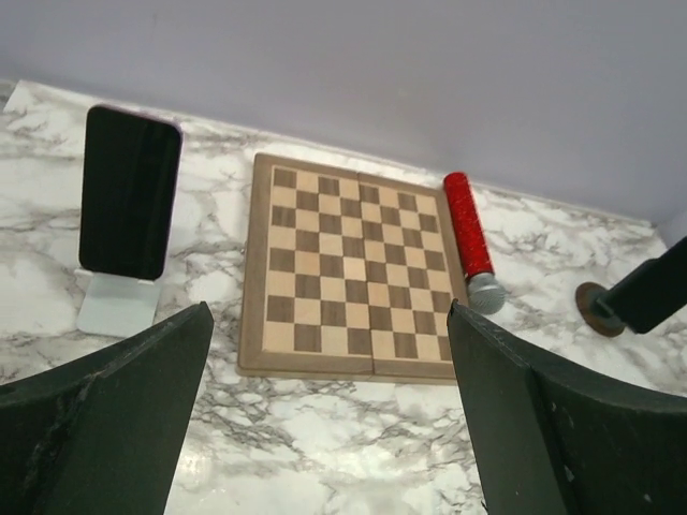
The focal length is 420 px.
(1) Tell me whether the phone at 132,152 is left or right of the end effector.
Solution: left
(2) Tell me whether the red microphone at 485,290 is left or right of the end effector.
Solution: right
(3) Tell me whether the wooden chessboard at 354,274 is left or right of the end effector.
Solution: right
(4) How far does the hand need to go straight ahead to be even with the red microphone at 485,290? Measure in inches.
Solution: about 9.5 inches
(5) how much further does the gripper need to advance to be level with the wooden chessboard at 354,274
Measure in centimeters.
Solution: about 23.6 centimeters
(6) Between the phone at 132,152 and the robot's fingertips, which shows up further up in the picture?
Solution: the phone at 132,152
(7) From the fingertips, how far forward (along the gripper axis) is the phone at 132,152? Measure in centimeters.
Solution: about 20.6 centimeters
